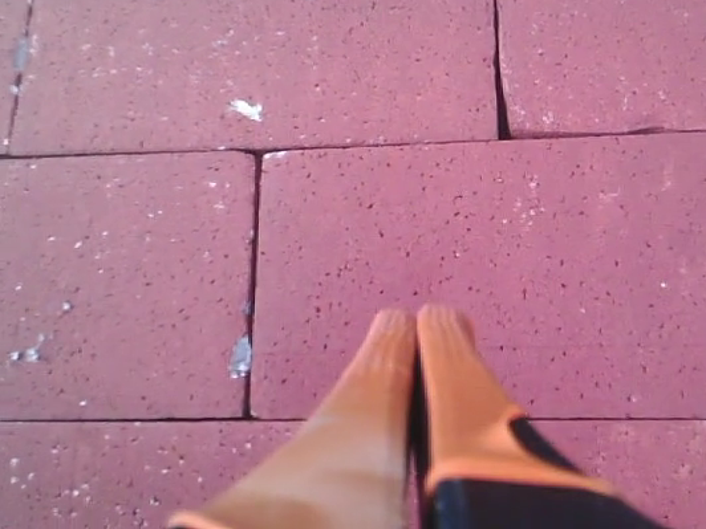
Query: My fingers vs the laid brick at pixel (632, 273): how far apart, left to right?
Result: 0.091 m to the right to line up with the laid brick at pixel (632, 273).
Query: From this vantage point, how far off is the laid brick at pixel (632, 273)?
Result: It's roughly 0.277 m from the lens.
